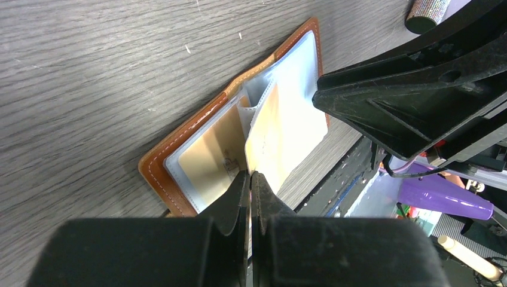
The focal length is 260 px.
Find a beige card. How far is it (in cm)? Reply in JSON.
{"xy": [211, 161], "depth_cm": 14.1}
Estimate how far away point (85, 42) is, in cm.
8.9
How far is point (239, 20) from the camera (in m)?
0.137
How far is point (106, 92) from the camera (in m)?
0.099
